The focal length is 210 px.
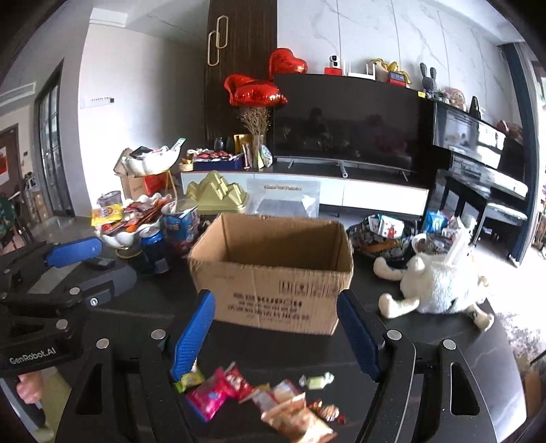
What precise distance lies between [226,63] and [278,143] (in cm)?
91.7

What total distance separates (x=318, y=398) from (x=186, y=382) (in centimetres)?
19.6

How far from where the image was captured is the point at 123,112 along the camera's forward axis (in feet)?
5.44

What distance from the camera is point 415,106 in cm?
115.7

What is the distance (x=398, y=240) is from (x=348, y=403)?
0.40 metres

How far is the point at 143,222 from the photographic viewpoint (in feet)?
1.55

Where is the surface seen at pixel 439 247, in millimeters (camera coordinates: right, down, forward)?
(429, 33, 432)

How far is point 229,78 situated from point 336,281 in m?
1.76

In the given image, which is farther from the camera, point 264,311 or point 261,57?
point 261,57

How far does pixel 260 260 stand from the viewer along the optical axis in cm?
44.6

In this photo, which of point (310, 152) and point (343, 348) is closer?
point (343, 348)

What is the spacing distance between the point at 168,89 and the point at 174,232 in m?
3.12

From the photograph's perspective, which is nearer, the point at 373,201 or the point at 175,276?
the point at 175,276

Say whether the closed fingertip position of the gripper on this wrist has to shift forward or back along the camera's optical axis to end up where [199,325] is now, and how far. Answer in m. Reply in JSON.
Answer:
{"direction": "back", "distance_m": 0.039}

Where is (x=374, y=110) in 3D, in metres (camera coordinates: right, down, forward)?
(0.752, -0.951, 1.279)

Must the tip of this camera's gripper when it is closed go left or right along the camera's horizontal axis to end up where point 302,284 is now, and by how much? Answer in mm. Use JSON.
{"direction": "right", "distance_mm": 33}

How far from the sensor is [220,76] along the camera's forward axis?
4.658 feet

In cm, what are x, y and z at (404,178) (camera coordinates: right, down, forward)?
(103.0, -45.1, 141.7)

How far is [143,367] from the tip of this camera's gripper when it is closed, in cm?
9.2

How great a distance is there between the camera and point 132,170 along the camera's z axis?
1.578 feet

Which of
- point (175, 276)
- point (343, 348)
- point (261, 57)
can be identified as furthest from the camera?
point (261, 57)

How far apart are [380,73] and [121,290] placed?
6.221 feet

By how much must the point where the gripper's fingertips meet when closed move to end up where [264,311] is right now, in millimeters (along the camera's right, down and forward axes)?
(-20, 84, 185)

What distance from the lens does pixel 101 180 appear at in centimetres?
164.6

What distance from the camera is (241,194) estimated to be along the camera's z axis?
0.59 m

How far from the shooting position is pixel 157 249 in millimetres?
432

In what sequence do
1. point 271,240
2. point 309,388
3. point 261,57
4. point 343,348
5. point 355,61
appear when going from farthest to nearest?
1. point 261,57
2. point 355,61
3. point 271,240
4. point 343,348
5. point 309,388
